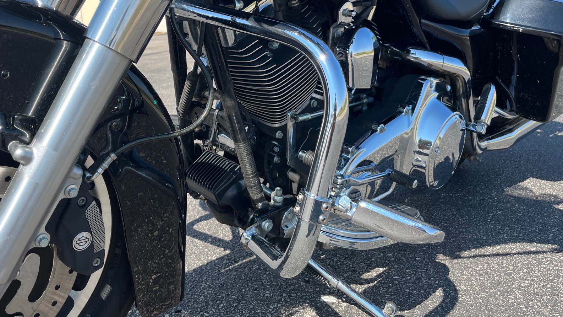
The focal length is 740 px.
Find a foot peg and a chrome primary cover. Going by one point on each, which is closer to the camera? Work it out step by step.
Foot peg: at (387, 221), depth ≈ 116.6 cm
Chrome primary cover: at (415, 137), depth ≈ 148.0 cm
Compare the depths: 116.6 < 148.0
Closer: foot peg
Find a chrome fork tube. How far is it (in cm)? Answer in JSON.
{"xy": [68, 123], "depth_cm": 92.2}
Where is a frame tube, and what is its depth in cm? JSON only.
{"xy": [326, 136], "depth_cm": 109.0}
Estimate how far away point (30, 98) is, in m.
0.999
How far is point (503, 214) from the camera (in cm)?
188.5
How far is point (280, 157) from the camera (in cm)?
137.3
